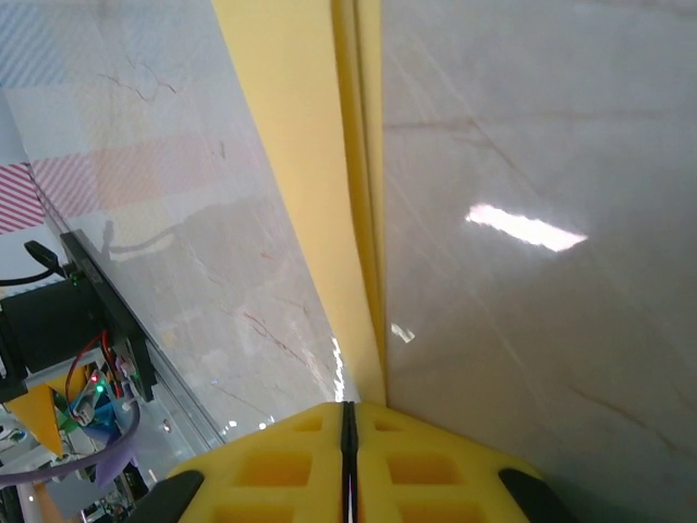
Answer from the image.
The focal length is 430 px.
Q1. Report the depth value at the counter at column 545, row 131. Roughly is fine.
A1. About 5 cm from the camera.

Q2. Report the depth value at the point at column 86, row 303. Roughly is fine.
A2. About 33 cm from the camera.

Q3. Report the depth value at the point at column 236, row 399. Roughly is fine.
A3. About 17 cm from the camera.

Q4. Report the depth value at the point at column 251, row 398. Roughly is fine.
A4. About 15 cm from the camera.

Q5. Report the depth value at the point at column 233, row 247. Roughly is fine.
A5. About 12 cm from the camera.

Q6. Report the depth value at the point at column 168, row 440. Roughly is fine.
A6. About 36 cm from the camera.

